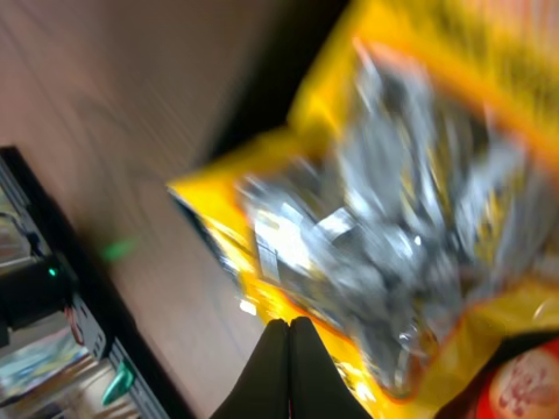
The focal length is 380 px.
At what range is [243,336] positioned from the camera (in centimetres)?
28.4

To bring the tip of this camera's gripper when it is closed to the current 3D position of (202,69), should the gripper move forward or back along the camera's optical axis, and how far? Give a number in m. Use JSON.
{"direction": "forward", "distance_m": 0.140}

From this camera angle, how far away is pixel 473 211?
0.259 ft

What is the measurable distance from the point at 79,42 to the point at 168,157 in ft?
0.456

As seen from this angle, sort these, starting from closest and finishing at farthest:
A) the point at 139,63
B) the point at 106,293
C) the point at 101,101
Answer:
the point at 139,63 → the point at 101,101 → the point at 106,293

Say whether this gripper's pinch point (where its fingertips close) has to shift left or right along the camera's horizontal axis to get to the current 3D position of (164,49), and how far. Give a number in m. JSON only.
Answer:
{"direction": "left", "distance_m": 0.077}

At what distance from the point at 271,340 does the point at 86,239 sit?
404 millimetres

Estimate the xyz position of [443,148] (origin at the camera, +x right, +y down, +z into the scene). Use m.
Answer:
(0.034, -0.013, 0.077)

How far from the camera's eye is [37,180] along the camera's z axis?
18.60 inches

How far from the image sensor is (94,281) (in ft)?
1.392

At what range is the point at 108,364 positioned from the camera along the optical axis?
1.374ft

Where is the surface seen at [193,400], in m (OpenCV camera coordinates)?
(-0.083, 0.185, 0.366)

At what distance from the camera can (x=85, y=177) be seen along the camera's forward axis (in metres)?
0.381

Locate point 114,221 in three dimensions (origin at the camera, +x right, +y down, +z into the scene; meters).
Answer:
(-0.159, 0.012, 0.367)

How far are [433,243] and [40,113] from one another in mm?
452

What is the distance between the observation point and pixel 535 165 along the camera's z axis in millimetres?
71

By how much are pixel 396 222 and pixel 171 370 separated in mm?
357

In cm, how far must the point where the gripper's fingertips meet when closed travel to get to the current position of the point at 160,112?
22.5

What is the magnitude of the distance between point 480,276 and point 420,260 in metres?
0.013

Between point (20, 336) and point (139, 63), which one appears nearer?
point (139, 63)

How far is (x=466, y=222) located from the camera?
8.0 cm

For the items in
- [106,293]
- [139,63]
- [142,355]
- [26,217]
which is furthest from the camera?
[26,217]

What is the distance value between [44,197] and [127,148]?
0.720 ft

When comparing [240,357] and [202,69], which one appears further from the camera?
[240,357]

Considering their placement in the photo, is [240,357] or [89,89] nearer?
[240,357]

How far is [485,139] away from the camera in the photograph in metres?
0.074

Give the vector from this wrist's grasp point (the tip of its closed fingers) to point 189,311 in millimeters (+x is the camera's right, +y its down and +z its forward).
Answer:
(-78, 53, 229)
